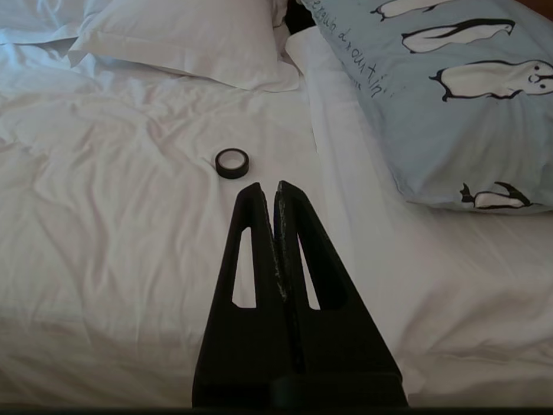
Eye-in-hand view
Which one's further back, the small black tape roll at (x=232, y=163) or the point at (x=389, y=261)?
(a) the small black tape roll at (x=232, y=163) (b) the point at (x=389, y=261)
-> (a)
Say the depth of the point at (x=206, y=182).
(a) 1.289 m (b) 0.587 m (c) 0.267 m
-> (b)
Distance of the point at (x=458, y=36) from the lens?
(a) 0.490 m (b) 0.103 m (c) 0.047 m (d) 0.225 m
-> (a)
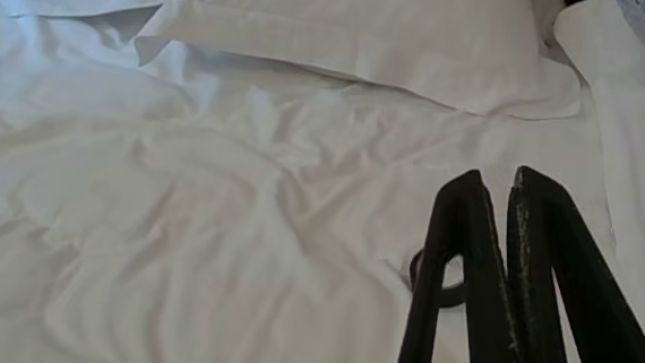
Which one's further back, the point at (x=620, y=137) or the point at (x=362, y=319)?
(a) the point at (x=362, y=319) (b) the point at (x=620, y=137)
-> (b)
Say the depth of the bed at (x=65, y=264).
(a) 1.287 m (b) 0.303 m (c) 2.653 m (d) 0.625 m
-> (d)
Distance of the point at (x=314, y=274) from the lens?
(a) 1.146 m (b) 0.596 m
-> (b)
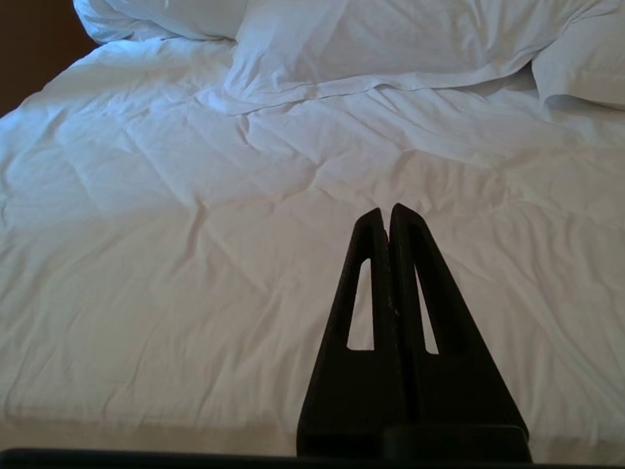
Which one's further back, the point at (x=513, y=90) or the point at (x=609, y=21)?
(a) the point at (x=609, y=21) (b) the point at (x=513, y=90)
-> (b)
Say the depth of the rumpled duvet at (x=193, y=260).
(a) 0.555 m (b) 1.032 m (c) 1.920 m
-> (a)
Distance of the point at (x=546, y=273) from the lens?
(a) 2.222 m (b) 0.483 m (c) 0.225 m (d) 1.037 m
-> (b)
